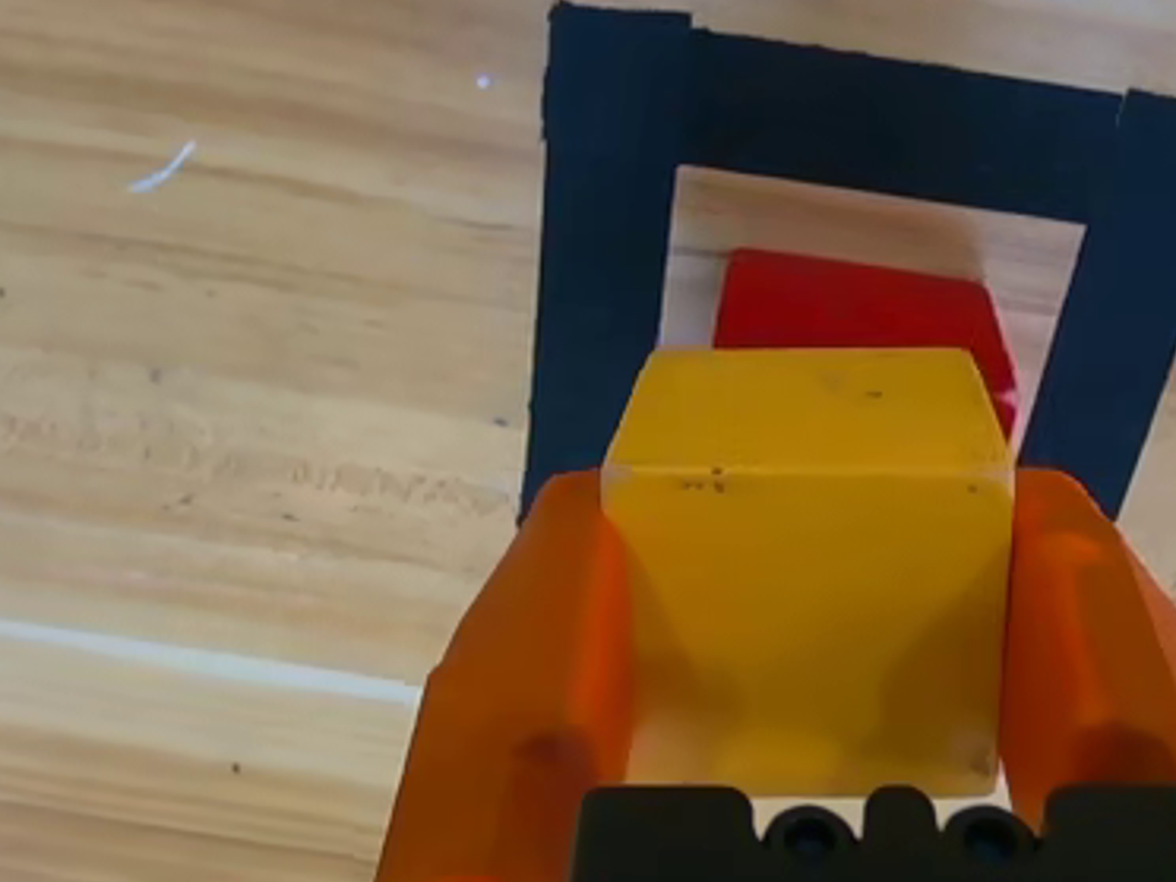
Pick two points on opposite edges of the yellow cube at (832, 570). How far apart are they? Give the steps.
Physical size ≈ 3.9 cm
Edge pixels: (630, 570), (1006, 570)
Size in pixels = 1006 - 630 = 376 px
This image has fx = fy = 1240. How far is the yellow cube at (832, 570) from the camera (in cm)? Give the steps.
Depth = focal length × physical size / size in pixels = 1240 × 3.9 / 376 = 12.9 cm
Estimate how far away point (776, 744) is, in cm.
13.6
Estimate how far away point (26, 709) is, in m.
0.247
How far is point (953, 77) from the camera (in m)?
0.177
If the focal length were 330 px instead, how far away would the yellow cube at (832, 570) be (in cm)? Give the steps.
Depth = focal length × physical size / size in pixels = 330 × 3.9 / 376 = 3.4 cm
